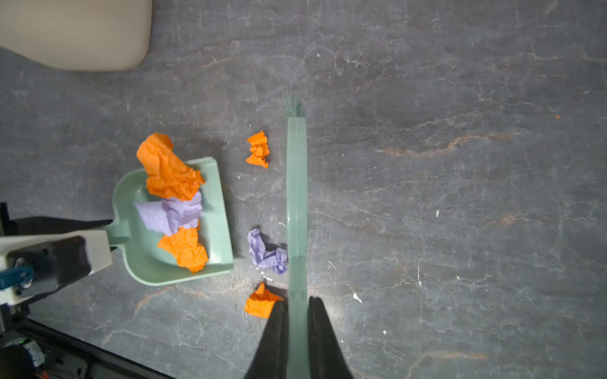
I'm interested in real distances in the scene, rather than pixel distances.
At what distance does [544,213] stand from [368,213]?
21.7 cm

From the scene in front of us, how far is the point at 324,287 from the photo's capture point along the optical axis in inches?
11.51

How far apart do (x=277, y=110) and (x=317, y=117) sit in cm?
5.7

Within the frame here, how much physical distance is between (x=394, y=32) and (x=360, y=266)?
302 millimetres

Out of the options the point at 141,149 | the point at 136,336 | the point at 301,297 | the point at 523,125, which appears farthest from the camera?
the point at 136,336

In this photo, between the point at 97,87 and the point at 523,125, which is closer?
the point at 523,125

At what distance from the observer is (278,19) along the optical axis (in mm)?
304

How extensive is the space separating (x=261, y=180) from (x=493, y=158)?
30.8 cm

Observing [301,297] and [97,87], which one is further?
[97,87]

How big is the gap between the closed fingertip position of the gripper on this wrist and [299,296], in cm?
1.5

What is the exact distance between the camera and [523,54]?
0.273 meters

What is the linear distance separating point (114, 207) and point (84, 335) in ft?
0.746

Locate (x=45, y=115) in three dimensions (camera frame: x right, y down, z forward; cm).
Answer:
(-40.0, -11.0, 33.7)

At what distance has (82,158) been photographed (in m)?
0.330

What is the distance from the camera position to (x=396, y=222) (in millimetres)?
285

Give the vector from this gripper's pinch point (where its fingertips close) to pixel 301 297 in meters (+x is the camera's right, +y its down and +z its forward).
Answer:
(0.003, -0.010, -0.011)

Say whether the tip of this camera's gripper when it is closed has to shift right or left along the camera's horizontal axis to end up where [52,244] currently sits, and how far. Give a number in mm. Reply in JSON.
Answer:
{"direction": "left", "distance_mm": 169}

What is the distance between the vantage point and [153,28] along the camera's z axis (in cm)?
32.2

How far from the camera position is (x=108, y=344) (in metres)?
0.322

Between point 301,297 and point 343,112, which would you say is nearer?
point 301,297

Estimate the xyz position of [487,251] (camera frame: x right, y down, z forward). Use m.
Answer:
(0.248, 0.076, 0.274)

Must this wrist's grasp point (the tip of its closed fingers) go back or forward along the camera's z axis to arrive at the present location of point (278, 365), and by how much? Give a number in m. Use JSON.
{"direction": "back", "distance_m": 0.034}

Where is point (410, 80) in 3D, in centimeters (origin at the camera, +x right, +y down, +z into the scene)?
(15.4, -13.6, 28.6)

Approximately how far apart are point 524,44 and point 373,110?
8.00 inches

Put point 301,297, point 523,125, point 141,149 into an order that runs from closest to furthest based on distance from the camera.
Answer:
point 301,297 < point 141,149 < point 523,125

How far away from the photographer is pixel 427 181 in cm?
28.2

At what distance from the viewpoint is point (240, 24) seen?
1.013ft
